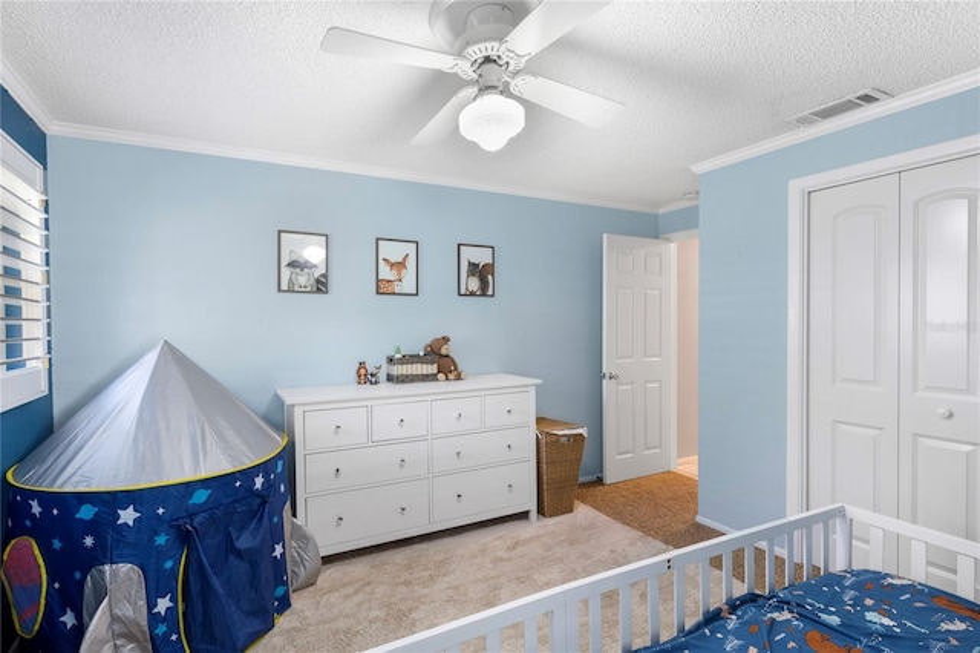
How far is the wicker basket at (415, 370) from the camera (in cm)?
330.1
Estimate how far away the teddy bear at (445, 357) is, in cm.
342.5
